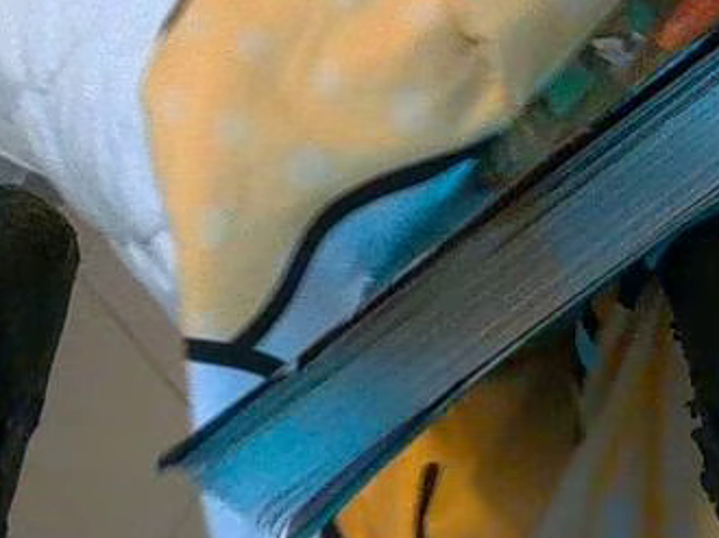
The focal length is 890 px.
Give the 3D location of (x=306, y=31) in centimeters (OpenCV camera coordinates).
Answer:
(-1.5, -6.5, 23.6)

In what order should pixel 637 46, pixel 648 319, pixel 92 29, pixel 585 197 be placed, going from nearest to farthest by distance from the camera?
pixel 585 197 < pixel 648 319 < pixel 637 46 < pixel 92 29

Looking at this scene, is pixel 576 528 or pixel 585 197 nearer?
pixel 585 197

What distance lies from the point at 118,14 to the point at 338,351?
0.385 meters

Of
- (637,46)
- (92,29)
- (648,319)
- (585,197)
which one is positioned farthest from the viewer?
(92,29)

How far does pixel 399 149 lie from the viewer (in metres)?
0.223

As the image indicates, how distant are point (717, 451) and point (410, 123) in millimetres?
141

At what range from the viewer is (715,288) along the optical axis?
0.094m

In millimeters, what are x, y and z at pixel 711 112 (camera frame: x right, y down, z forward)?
(36, -16, 91)

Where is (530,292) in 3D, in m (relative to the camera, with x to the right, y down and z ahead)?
(0.019, 0.002, 0.101)

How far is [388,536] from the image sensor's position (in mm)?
199

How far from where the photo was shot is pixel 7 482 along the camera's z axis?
7.8cm

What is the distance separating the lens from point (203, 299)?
238 mm

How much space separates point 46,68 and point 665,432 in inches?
18.28

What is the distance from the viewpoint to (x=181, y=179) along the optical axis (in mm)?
245

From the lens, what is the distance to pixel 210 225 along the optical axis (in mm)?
236

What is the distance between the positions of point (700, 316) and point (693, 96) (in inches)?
0.91

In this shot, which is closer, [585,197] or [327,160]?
[585,197]

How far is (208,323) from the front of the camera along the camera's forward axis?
0.240 metres

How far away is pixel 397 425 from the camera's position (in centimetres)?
11.1

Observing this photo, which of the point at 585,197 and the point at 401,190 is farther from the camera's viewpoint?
the point at 401,190

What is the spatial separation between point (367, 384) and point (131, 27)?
0.367 m
